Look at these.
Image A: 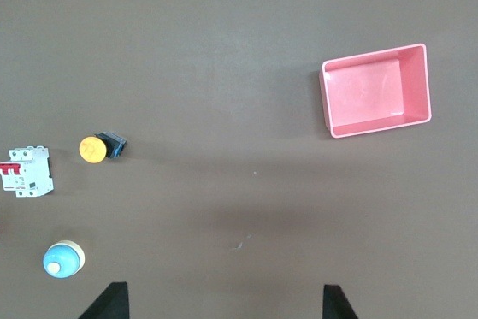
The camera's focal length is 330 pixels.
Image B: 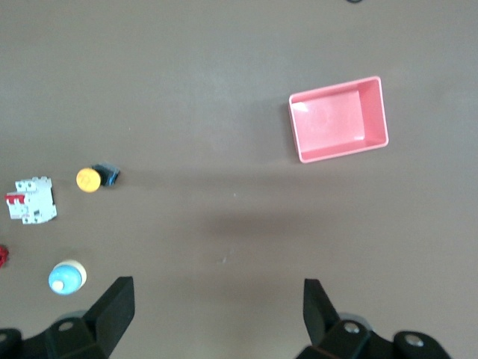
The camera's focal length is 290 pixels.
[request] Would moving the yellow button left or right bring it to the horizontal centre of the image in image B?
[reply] Right.
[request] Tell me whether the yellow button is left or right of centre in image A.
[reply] Left.
